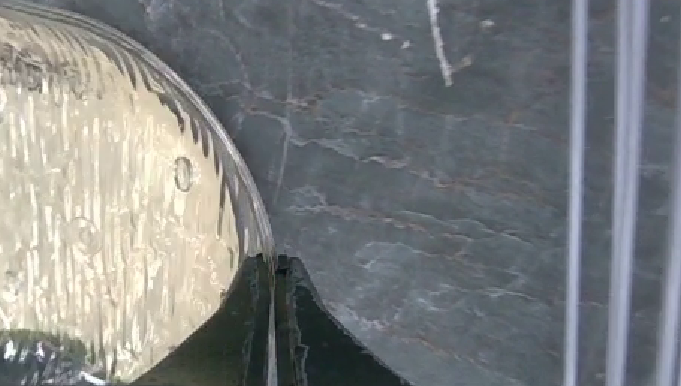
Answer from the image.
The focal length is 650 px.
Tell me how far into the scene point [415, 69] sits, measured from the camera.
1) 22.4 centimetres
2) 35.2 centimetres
1
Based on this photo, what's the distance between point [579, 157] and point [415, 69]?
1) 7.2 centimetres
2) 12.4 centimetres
1
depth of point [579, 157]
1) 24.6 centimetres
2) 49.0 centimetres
1
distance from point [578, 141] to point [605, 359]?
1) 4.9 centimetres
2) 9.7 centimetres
2
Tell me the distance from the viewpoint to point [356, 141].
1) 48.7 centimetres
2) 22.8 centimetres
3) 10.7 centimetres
2
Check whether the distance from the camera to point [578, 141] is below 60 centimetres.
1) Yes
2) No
1
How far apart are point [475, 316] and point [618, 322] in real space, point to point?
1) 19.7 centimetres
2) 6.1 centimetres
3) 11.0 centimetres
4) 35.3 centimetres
2
